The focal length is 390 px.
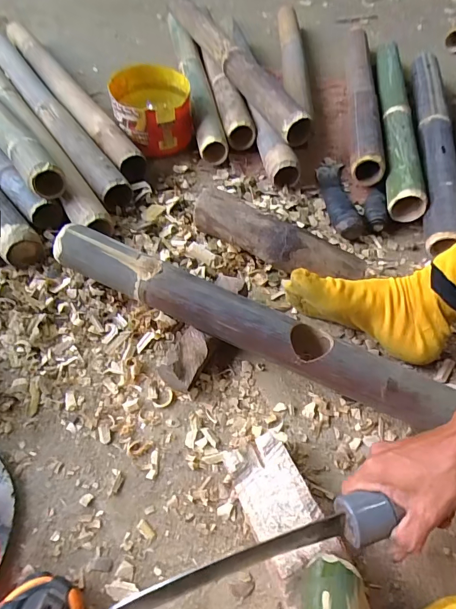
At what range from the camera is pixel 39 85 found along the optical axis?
793 millimetres

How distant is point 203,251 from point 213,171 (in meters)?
0.223

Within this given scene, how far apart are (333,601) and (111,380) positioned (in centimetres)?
31.8

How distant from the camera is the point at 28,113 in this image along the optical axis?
71.7cm

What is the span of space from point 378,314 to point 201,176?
41.0cm

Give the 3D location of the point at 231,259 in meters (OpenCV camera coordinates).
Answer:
(0.006, -0.067, 0.581)

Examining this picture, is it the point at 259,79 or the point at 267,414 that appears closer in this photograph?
the point at 267,414

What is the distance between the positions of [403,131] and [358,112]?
0.303ft

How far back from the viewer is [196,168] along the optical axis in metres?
0.720

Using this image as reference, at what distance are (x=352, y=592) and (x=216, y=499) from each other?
15.7 centimetres

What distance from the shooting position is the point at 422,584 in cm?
37.1

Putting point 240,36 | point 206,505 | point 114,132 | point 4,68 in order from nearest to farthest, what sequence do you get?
point 206,505 → point 114,132 → point 4,68 → point 240,36

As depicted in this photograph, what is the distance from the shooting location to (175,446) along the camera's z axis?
43.4 centimetres

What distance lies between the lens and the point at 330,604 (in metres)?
0.279

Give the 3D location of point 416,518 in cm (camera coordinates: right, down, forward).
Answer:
(14.7, 16.7, 30.1)

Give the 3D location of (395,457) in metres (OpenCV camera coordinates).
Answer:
(0.140, 0.129, 0.325)

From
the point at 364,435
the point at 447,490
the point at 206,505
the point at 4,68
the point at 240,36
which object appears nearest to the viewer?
the point at 447,490

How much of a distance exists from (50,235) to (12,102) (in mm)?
337

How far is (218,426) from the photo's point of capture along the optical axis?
1.479 feet

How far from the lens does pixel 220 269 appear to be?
1.842ft

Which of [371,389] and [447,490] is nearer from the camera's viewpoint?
[447,490]

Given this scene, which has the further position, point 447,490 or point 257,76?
point 257,76

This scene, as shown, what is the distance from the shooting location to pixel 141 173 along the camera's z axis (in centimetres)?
68.3
